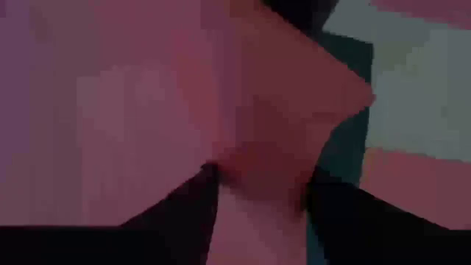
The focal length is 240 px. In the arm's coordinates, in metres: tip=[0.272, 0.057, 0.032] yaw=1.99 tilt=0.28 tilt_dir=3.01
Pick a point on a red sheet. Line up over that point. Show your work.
Red sheet: at (265, 173)
Where the gripper would land: (259, 176)
Offset right in the picture ≈ 0.003 m
Offset up in the picture ≈ 0.002 m
Picture right, in the arm's axes = (cos(yaw), sin(yaw)) = (cos(1.99), sin(1.99)) = (-0.407, 0.913)
Picture up, in the arm's axes = (-sin(yaw), cos(yaw)) = (-0.913, -0.407)
Move = offset right × picture right + offset up × picture up = 0.003 × (-0.407, 0.913) + 0.002 × (-0.913, -0.407) = (-0.003, 0.002) m
New position = tip + move = (0.272, 0.057) + (-0.003, 0.002) = (0.269, 0.059) m
Length of the move = √((-0.003)² + 0.002²) = 0.004 m
Lined up before the move (within 0.02 m)? 0.004 < 0.02, so yes
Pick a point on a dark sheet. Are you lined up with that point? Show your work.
Dark sheet: at (346, 150)
Where the gripper would land: (259, 176)
Offset right in the picture ≈ 0.044 m
Offset up in the picture ≈ 0.011 m
Picture right, in the arm's axes = (cos(yaw), sin(yaw)) = (cos(1.99), sin(1.99)) = (-0.407, 0.913)
Picture up, in the arm's axes = (-sin(yaw), cos(yaw)) = (-0.913, -0.407)
Move = offset right × picture right + offset up × picture up = 0.044 × (-0.407, 0.913) + 0.011 × (-0.913, -0.407) = (-0.028, 0.036) m
New position = tip + move = (0.272, 0.057) + (-0.028, 0.036) = (0.244, 0.093) m
Length of the move = √((-0.028)² + 0.036²) = 0.046 m
Lined up (within 0.02 m)? 0.046 ≥ 0.02, so no
